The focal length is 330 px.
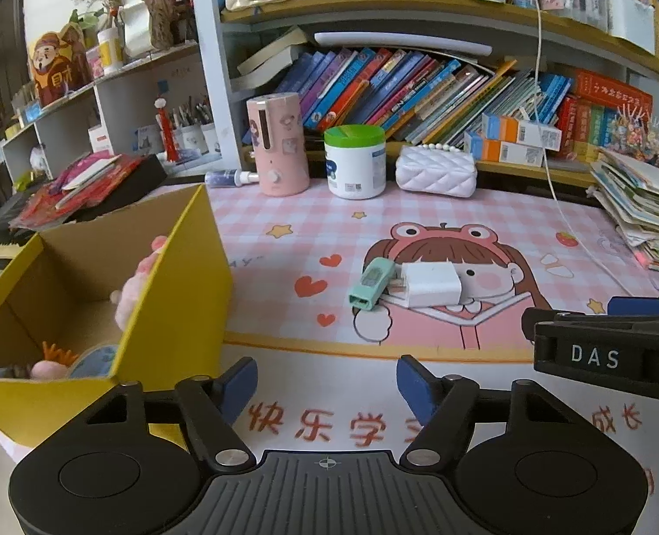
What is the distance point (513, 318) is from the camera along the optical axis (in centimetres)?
27.6

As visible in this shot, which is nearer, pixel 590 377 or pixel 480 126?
pixel 590 377

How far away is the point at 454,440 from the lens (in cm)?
6.3

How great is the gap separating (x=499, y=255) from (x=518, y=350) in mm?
147

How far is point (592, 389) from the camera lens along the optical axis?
19.7 centimetres

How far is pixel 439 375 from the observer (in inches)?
9.33

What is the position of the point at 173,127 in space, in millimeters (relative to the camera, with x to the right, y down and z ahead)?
(-424, -386, 761)

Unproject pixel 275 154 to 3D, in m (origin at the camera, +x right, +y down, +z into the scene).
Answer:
(-0.082, -0.174, 0.479)

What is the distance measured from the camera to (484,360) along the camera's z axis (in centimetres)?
24.3

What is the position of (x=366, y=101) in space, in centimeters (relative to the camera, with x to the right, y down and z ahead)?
(6.9, -31.3, 55.6)

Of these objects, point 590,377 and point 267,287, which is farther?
point 267,287

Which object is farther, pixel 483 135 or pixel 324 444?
pixel 483 135

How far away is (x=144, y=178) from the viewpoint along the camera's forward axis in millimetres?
629

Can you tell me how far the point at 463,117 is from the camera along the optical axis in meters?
0.521

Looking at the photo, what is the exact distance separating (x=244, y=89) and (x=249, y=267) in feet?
1.269

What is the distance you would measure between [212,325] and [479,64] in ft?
2.003

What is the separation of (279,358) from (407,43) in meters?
0.534

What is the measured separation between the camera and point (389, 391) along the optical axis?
232 mm

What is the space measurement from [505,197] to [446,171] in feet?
0.418

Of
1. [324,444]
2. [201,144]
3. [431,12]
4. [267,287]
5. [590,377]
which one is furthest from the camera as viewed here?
[201,144]

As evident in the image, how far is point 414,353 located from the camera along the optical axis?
0.846 feet

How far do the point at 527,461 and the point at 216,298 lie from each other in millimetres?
268

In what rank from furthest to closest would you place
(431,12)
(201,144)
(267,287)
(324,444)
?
(201,144) → (431,12) → (267,287) → (324,444)
